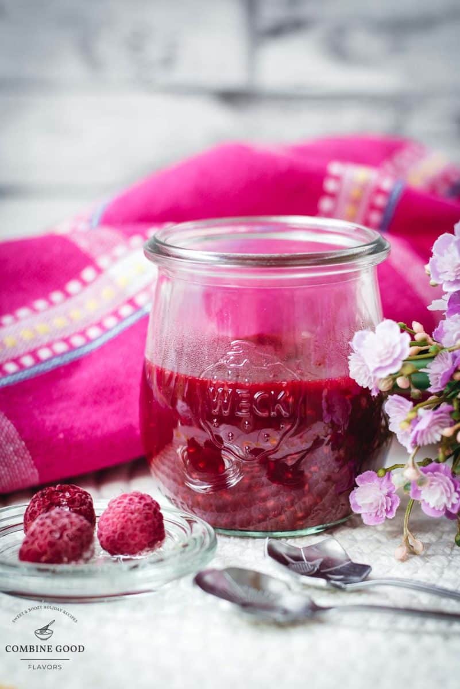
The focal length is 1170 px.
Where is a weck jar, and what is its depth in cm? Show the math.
Pixel: (262, 371)
Edge pixels: (256, 534), (267, 217)
Size in the image = sqrt((267 - 256)**2 + (534 - 217)**2) = 317 px
Real size ~ 9.1 cm
Distance from the camera = focal length * real size / size in the image = 1170 * 9.1 / 317 = 33.6 cm
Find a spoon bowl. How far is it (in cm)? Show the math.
Pixel: (256, 593)
Edge pixels: (197, 574), (314, 612)
Size in the image = sqrt((314 - 197)**2 + (612 - 574)**2) = 123 px
Real size ~ 3.2 cm
Distance from the camera = focal length * real size / size in the image = 1170 * 3.2 / 123 = 30.4 cm
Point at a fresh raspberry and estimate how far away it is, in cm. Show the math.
Pixel: (58, 538)
Edge pixels: (20, 545), (92, 530)
Size in the image = sqrt((92 - 20)**2 + (545 - 530)**2) = 74 px
Real size ~ 2.0 cm
Distance from the camera = focal length * real size / size in the image = 1170 * 2.0 / 74 = 31.6 cm
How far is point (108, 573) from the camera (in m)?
0.301
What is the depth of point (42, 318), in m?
0.398
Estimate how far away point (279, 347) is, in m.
0.333
